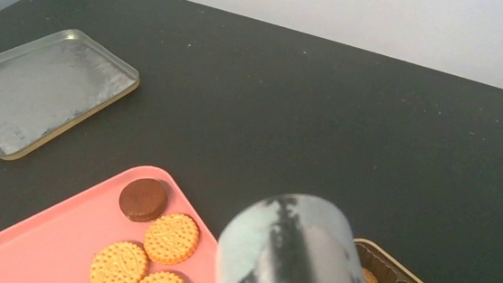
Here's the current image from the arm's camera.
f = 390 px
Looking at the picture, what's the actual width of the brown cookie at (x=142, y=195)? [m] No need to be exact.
0.04 m
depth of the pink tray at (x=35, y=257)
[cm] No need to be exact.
35 cm
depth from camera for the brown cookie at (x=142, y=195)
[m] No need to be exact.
0.38 m
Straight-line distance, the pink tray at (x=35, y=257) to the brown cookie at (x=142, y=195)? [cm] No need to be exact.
10 cm
